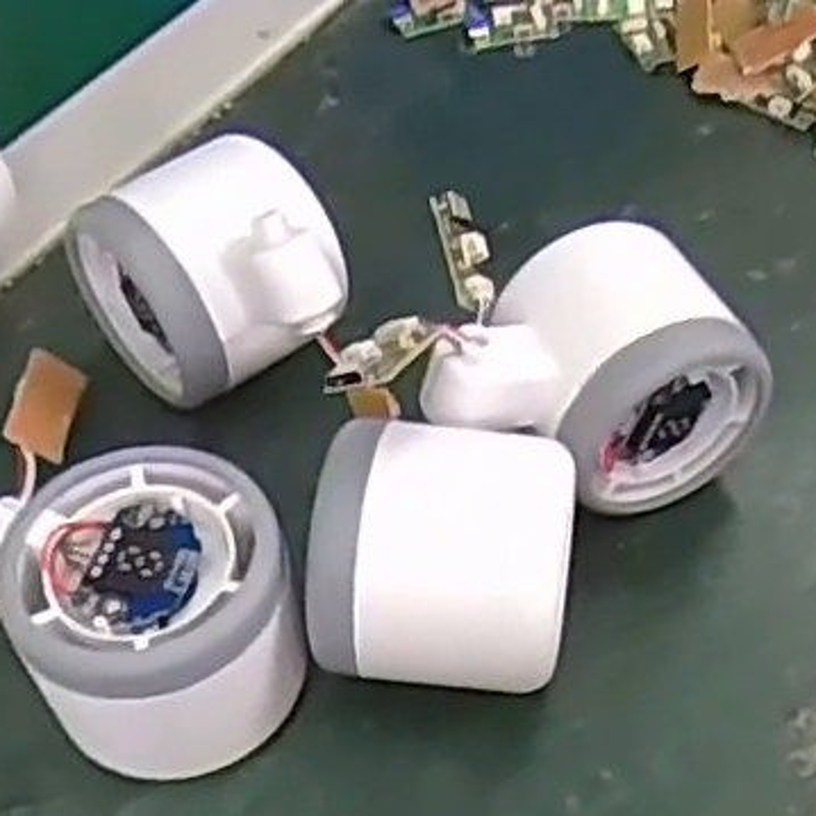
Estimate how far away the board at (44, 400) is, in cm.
34.2
